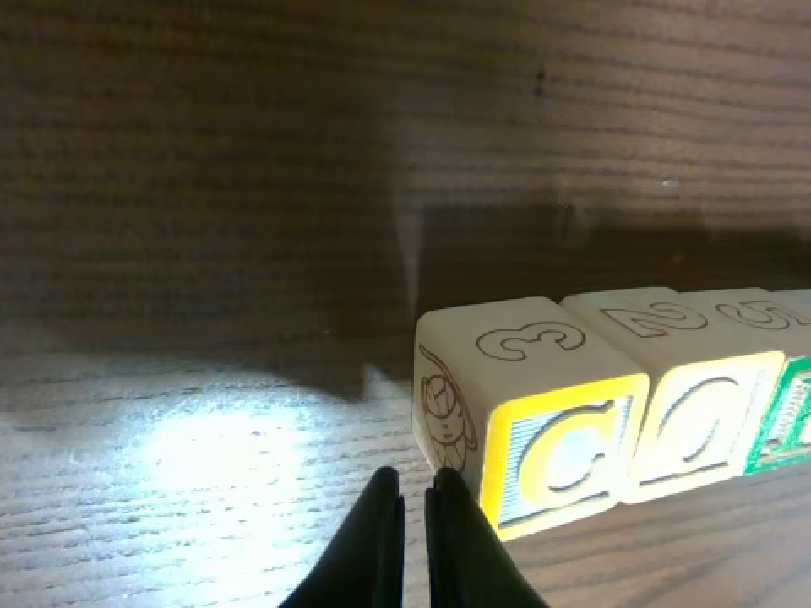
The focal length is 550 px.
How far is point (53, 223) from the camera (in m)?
0.076
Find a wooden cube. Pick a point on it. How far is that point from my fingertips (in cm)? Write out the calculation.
Where the fingertips would meet: pixel (405, 499), depth: about 9.5 cm
Wooden cube: pixel (529, 389), depth: about 8.0 cm
Ahead = object depth - fingertip depth = 8.0 - 9.5 = -1.5 cm
Right of the fingertips: about 1.8 cm
Down from the fingertips: about -2.1 cm
Straight-line distance = sqrt(ahead^2 + right^2 + down^2) = sqrt((-1.5)^2 + 1.8^2 + (-2.1)^2) = 3.1 cm
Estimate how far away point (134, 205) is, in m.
0.079
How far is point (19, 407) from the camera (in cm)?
8.5
